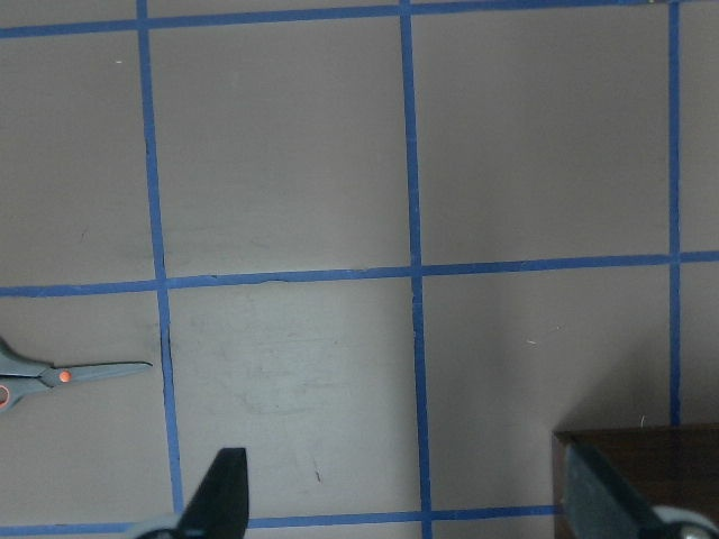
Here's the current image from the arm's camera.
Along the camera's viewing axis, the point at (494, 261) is 0.488 m out.
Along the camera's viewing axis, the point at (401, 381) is 0.497 m out.
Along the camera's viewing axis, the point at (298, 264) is 0.491 m out.
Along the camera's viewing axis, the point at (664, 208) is 0.482 m out.
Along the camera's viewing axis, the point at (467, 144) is 0.482 m out.
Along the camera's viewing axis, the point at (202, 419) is 0.501 m out.
